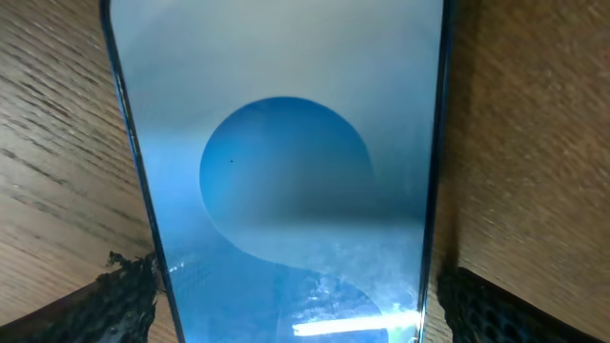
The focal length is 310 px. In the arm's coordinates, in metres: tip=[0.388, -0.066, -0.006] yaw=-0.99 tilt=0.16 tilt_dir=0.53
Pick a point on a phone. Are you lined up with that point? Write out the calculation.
Phone: at (296, 310)
Spot straight below the gripper: (302, 281)
Offset right in the image: about -0.002 m
Offset up in the image: about -0.009 m
Image right, in the arm's axes = (cos(yaw), sin(yaw)) = (cos(-0.99), sin(-0.99)) = (0.549, -0.836)
Image up, in the arm's axes = (-sin(yaw), cos(yaw)) = (0.836, 0.549)
Move = offset right * image right + offset up * image up = -0.002 * (0.549, -0.836) + (-0.009) * (0.836, 0.549) = (-0.009, -0.003) m
Goal = tip + move = (0.388, -0.066) + (-0.009, -0.003) = (0.379, -0.069) m
Distance to move = sqrt((-0.009)^2 + (-0.003)^2) = 0.009 m
Lined up (within 0.02 m)? 0.009 < 0.02, so yes
